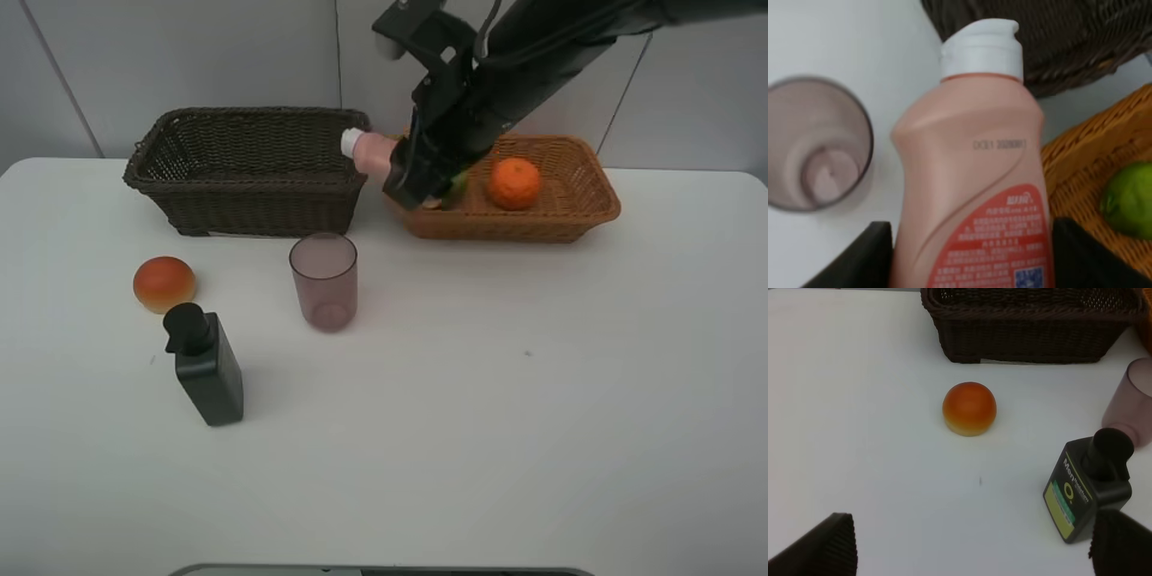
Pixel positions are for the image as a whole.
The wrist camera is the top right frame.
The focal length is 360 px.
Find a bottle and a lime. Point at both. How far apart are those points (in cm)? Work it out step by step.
Bottle: at (972, 180), depth: about 9.7 cm
Lime: at (1128, 201), depth: about 27.0 cm
Offset in the image plane: about 12.5 cm
Depth offset = 27.0 - 9.7 = 17.3 cm
Total distance = sqrt(offset in the image plane^2 + depth offset^2) = sqrt(12.5^2 + 17.3^2) = 21.3 cm
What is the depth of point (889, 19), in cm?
32.9
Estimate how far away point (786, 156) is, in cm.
26.5
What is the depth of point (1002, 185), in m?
0.098
